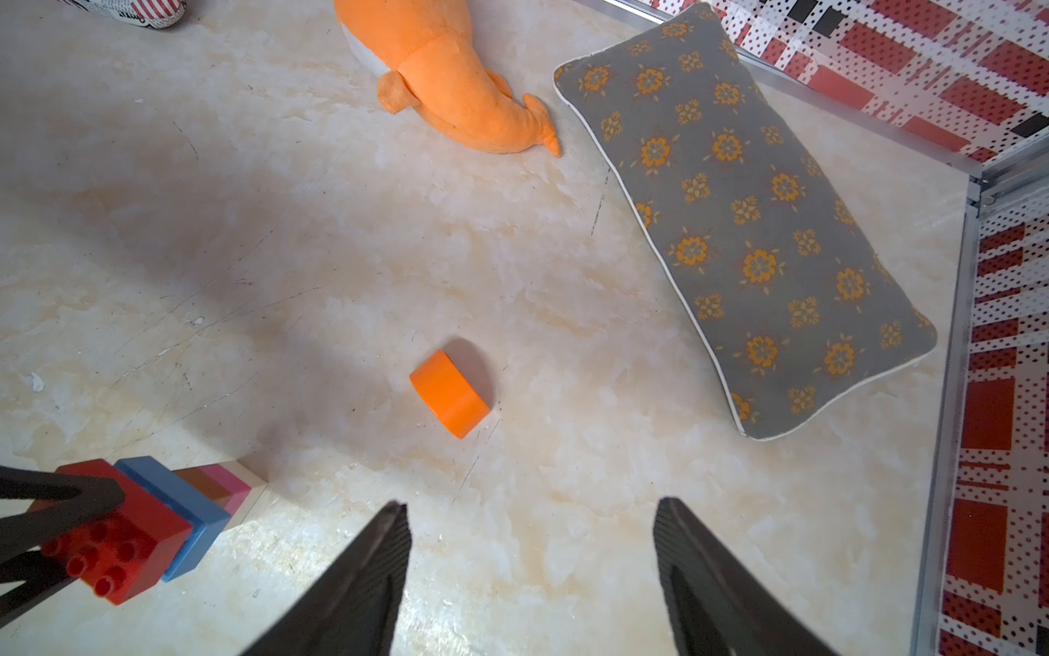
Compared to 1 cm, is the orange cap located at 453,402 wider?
Yes
